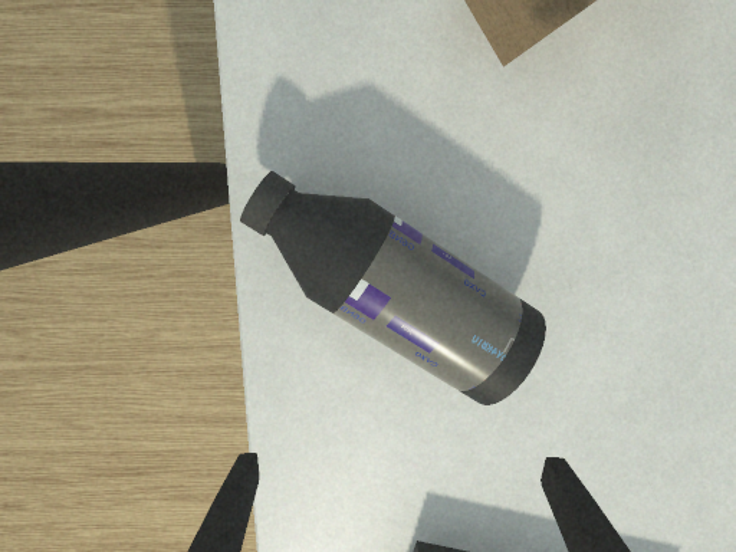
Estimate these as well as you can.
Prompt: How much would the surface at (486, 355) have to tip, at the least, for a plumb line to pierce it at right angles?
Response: about 1°

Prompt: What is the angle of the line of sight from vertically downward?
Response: about 14°

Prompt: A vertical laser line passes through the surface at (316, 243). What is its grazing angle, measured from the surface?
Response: about 61°

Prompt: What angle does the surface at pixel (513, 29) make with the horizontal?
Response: about 90°

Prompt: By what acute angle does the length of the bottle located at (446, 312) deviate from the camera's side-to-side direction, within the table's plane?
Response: about 33°

